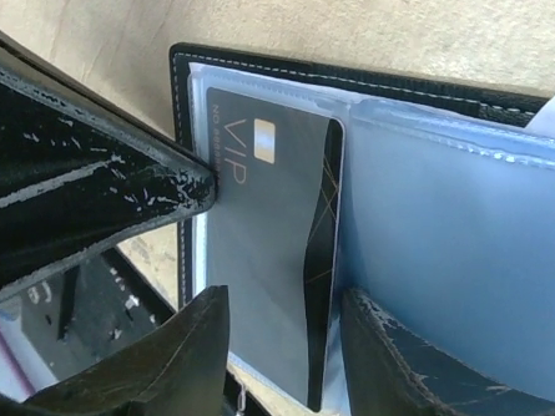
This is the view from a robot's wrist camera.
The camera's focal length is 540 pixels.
Any idea how far the spot at <453, 113> is from the spot at <221, 101> in millimetres? Number only. 69
Depth to the spot at <221, 101>, please. I need it in millimetres. Number only. 156
is the spot at <220, 131> nearer to camera compared to the spot at <453, 113> no
What's the depth of the spot at <479, 321> in this frame in millimetres? Number only. 116
If I'm looking through this camera, how far away is the spot at <312, 59> in millimetres? Number only. 136
How far is the spot at <435, 227> from where the picture was taken in millimetres? Number only. 119
